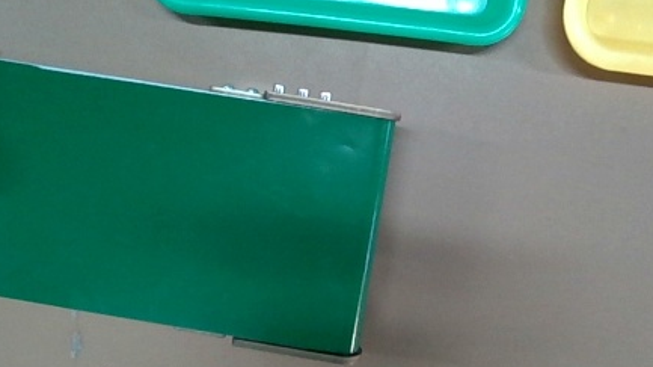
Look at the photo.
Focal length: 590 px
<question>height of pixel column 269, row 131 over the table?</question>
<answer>2.8in.</answer>
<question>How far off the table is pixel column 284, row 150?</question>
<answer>2.8in.</answer>
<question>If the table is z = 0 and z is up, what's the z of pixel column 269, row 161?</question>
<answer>2.8in.</answer>
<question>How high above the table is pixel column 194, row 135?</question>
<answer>2.8in.</answer>
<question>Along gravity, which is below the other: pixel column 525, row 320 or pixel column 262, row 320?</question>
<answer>Pixel column 525, row 320.</answer>
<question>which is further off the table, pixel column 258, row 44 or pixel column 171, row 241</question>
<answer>Pixel column 171, row 241.</answer>
